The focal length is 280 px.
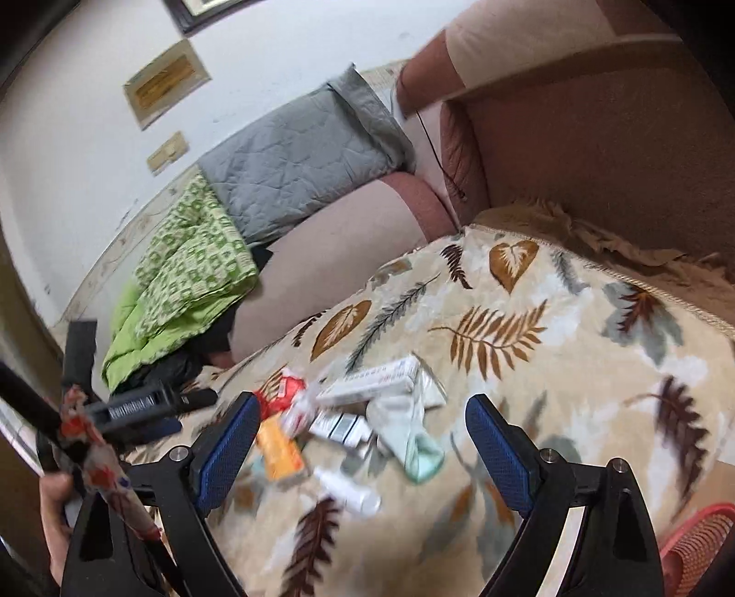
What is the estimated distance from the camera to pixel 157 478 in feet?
0.192

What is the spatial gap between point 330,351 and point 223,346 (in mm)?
388

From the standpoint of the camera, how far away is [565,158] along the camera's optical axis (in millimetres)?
378

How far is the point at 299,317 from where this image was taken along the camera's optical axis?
0.711 metres

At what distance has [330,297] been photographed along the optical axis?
2.339 feet

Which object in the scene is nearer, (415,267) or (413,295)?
(413,295)

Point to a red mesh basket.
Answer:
(698, 546)

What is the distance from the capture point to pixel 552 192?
46.1cm

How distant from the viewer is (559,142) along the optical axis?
36.9cm

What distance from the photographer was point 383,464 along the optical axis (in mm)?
276

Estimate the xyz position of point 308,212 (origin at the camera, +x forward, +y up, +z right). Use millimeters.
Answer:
(756, 300, -153)

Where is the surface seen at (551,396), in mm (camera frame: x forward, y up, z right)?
(229, -79, 189)

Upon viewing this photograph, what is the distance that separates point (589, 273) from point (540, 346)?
0.166 metres

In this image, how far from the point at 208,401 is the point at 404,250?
0.609 m

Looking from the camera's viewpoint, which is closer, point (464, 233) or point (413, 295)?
point (413, 295)

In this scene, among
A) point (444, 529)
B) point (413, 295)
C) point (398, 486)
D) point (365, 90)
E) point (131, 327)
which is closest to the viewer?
point (444, 529)

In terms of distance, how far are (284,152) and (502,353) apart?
0.750 meters

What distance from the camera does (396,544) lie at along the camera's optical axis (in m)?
0.190
